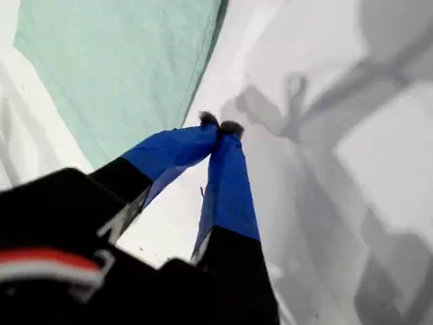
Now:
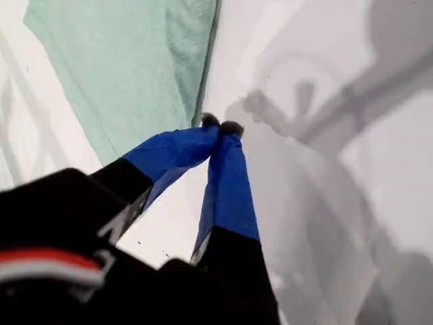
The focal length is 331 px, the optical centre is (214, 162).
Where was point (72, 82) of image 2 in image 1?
[64, 99]
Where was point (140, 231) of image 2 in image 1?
[141, 237]
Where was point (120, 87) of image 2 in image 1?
[107, 97]
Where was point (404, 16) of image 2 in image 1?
out of view
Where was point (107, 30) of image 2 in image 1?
[90, 43]
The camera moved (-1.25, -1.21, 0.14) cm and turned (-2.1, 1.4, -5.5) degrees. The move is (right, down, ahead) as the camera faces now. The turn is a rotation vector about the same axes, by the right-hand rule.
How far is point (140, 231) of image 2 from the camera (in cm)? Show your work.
Match in image 1: (141, 237)
Lens distortion: small
Without the rotation = (141, 237) rotated by (2.1, -1.4, 5.5) degrees = (127, 217)
Disparity in y = 217 - 231 = -14 px
Pixels from centre = 217 - 162 = 55 px
Depth = (focal length * move down - pixels from centre * move ahead) / disparity = (331 * (-1.21) - 55 * 0.14) / (-14) = (-400.51 - 7.7) / (-14) = -408.21 / (-14) = 29.2 cm
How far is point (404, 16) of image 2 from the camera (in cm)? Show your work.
Match in image 1: out of view, so can't triangulate
Depth by eye: about 12.6 cm
